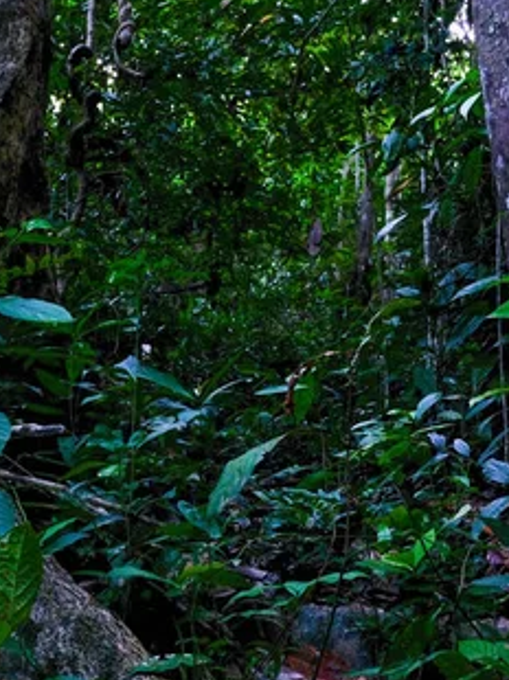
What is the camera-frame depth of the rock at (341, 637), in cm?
218.9
